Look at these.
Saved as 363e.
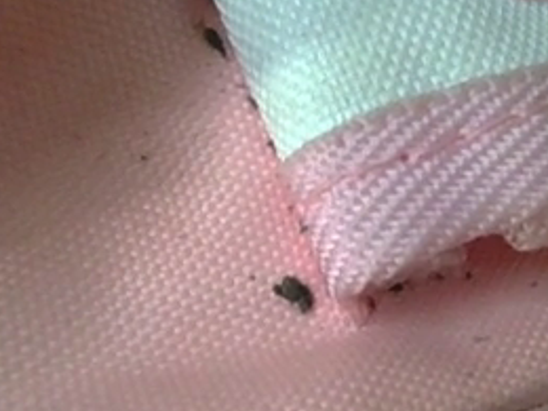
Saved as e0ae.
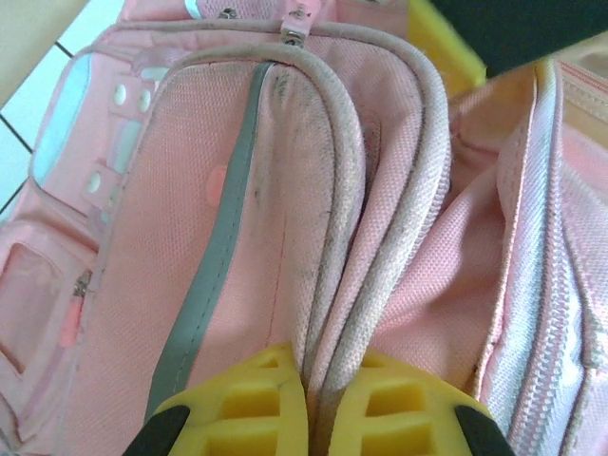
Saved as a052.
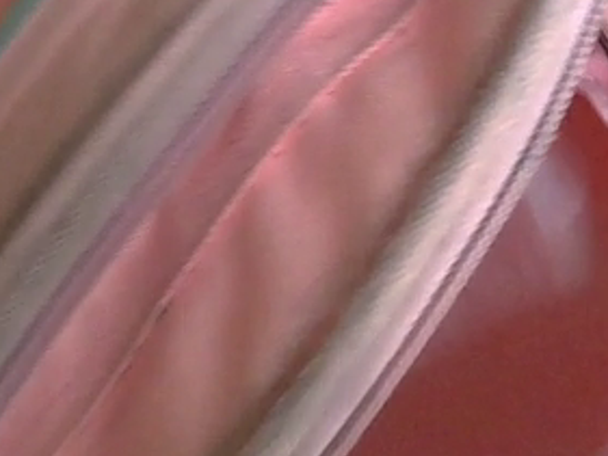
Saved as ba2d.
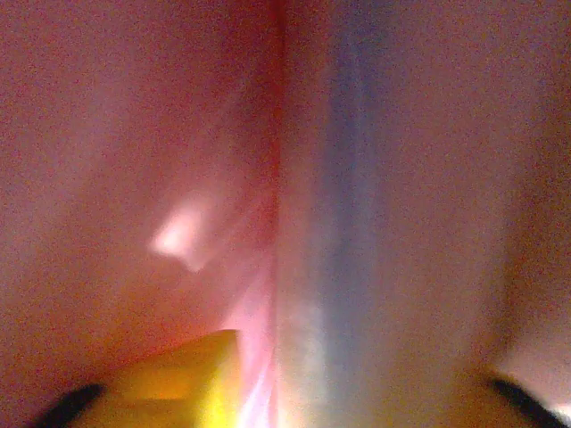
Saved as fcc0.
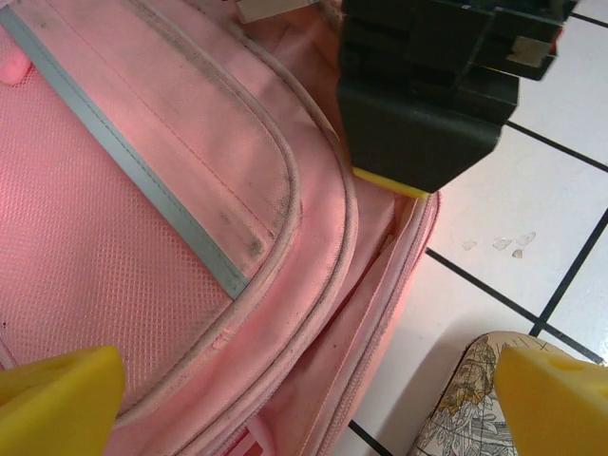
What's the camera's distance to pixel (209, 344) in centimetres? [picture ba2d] ~8.1 centimetres
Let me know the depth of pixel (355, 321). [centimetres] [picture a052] ~11.0 centimetres
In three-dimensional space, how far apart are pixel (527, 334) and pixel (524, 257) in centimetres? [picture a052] ~1.7 centimetres
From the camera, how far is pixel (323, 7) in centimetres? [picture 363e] ~6.9 centimetres
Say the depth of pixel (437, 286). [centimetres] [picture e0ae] ~9.5 centimetres
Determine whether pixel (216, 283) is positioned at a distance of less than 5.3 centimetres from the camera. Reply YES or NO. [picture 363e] NO
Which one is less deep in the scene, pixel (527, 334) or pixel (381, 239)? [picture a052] Pixel (381, 239)
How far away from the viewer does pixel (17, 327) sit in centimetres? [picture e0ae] ~28.1 centimetres
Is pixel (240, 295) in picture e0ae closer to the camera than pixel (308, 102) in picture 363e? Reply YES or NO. NO
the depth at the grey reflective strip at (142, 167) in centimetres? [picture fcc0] ~16.6 centimetres
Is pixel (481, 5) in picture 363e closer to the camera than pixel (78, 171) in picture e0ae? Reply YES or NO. YES
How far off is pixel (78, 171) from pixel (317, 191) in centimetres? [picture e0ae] ~26.8 centimetres
